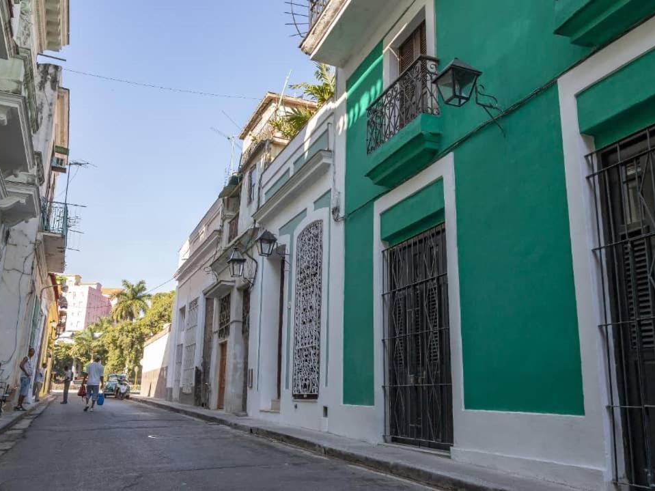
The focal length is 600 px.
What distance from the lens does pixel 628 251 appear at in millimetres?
4735

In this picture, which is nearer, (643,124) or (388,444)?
(643,124)

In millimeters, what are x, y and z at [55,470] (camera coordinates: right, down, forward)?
(-2658, 2205, 5919)

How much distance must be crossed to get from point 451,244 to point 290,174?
6.49 m

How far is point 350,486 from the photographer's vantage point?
17.1 feet

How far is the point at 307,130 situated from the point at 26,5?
18.5 feet

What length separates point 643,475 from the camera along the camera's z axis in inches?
171

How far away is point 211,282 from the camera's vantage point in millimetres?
19395

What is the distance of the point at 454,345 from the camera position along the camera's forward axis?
21.6 feet

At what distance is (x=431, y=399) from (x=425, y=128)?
3.26 m

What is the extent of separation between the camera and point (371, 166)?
8.45 m

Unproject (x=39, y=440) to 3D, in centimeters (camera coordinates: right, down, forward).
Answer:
(-410, 277, 862)

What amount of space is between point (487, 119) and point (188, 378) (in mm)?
17238

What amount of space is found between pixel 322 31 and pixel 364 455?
22.3 feet

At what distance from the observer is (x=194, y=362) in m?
20.3

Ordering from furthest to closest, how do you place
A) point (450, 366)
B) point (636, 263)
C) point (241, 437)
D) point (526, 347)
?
point (241, 437) > point (450, 366) > point (526, 347) > point (636, 263)

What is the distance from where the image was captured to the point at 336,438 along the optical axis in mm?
8578

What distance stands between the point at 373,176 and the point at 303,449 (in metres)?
3.88

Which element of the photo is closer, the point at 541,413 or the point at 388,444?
the point at 541,413

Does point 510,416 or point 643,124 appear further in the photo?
point 510,416

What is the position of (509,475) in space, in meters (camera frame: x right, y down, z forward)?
(1.62, 2.05, 5.30)

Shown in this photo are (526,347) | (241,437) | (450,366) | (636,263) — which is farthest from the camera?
(241,437)

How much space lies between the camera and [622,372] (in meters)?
4.55
